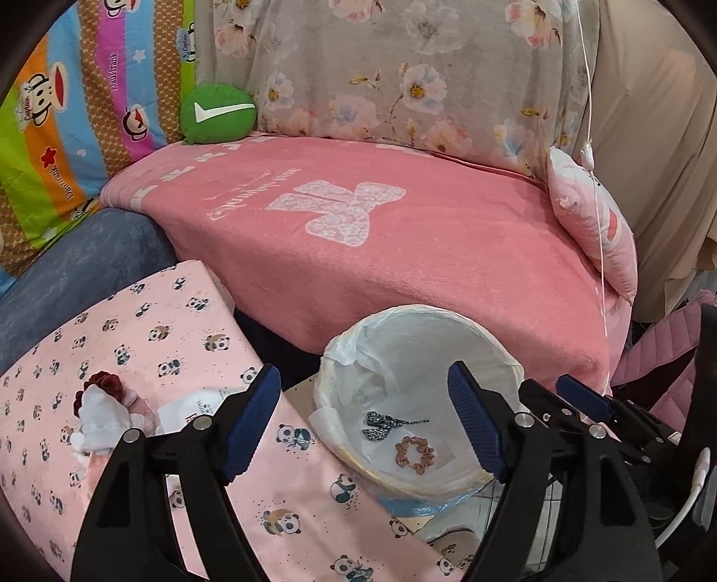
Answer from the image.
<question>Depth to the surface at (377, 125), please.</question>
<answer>84.0 cm</answer>
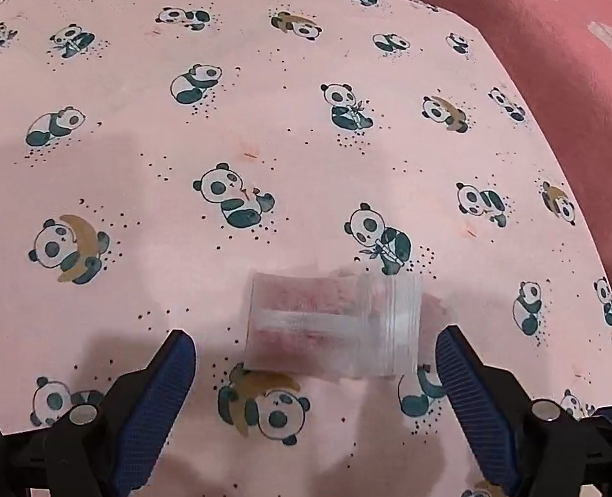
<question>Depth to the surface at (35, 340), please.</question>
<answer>12.6 cm</answer>
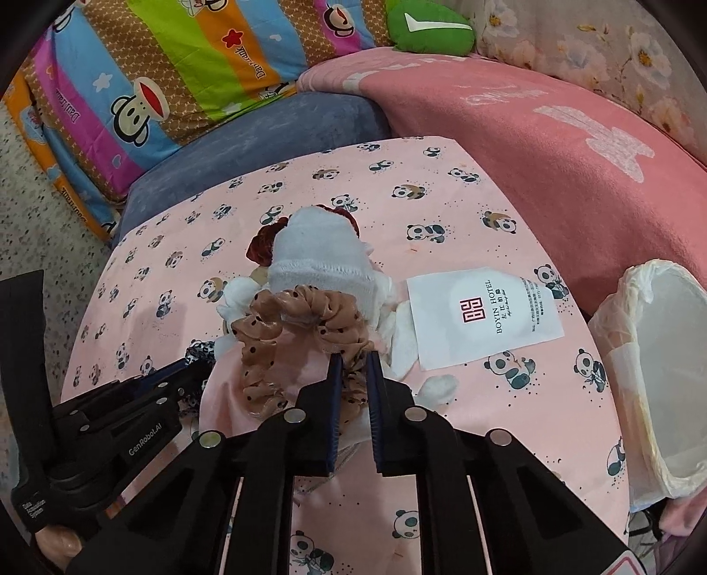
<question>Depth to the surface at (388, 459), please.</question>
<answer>6.5 cm</answer>
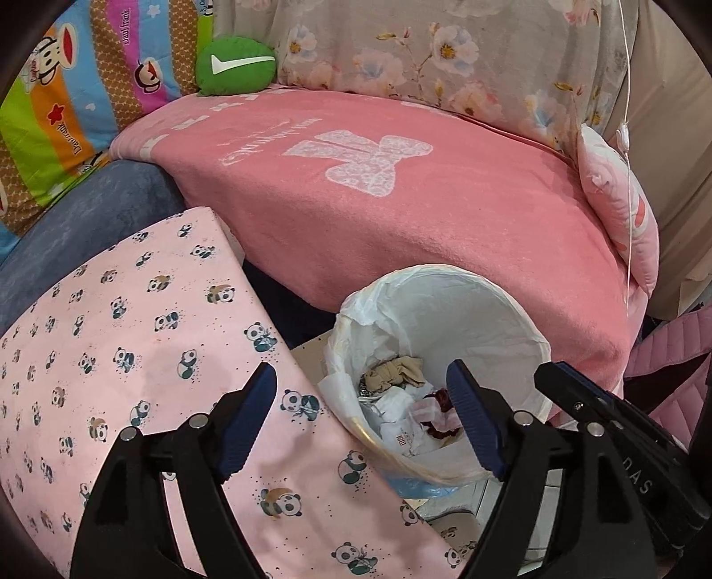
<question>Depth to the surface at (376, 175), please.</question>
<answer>39.4 cm</answer>
